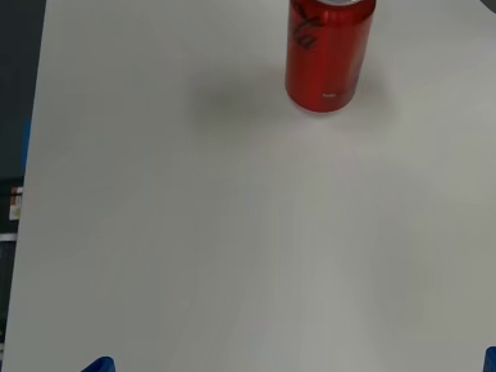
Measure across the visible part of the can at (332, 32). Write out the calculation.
True size ≈ 6.1 cm
Endpoints: (289, 30), (368, 34)
Size in pixels = √((368 - 289)² + (34 - 30)²) = 79 px
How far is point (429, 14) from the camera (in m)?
0.538
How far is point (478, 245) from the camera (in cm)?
42.0
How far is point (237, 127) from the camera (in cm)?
44.7
